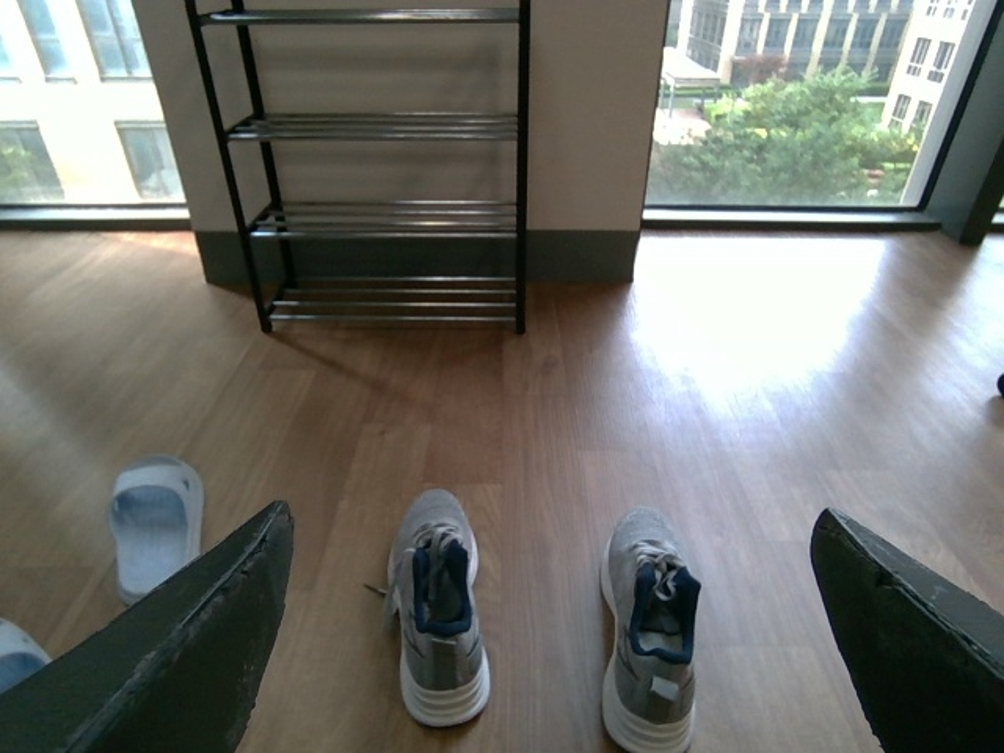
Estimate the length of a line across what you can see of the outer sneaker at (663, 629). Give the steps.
Physical size ≈ 6.9 cm
Endpoints: (615, 629), (694, 629)
Size in the image = 694 − 615 = 79 px
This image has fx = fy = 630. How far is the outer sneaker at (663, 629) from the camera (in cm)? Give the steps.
Distance = focal length × physical size ÷ size in the image = 630 × 6.9 ÷ 79 = 55.0 cm
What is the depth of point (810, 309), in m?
1.277
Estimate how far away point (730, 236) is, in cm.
164.0
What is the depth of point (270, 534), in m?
0.090
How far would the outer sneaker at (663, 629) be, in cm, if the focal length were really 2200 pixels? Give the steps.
Distance = focal length × physical size ÷ size in the image = 2200 × 6.9 ÷ 79 = 192.2 cm
